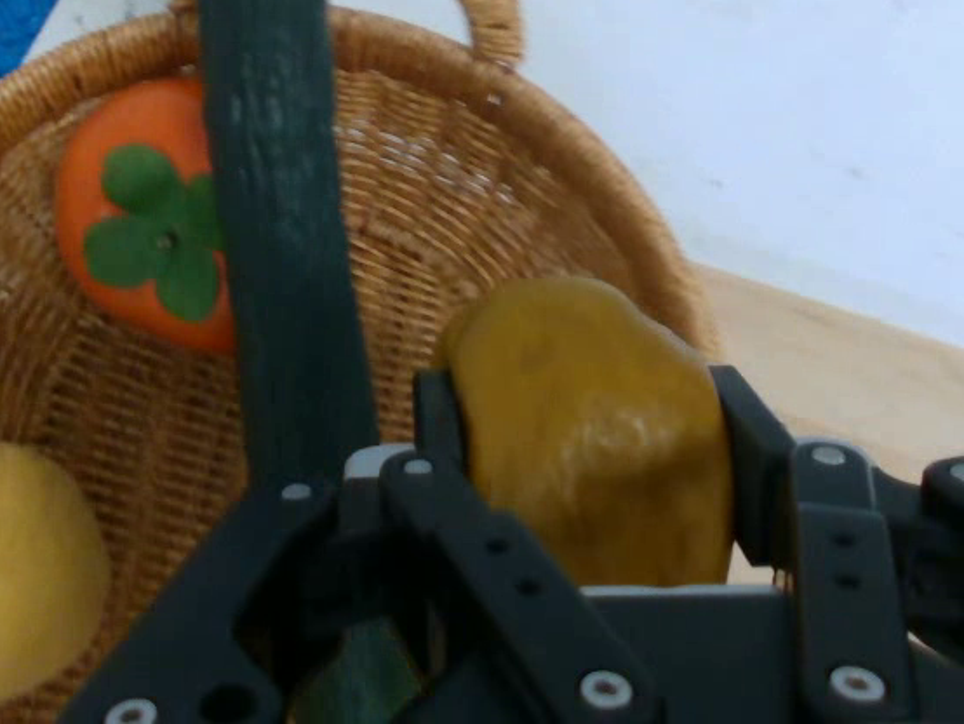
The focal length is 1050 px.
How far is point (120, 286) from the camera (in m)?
0.31
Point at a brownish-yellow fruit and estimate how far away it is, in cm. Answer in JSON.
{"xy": [601, 430], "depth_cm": 16.2}
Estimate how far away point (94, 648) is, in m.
0.32
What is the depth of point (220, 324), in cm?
30.7
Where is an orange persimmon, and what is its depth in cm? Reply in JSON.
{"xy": [136, 228], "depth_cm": 30.8}
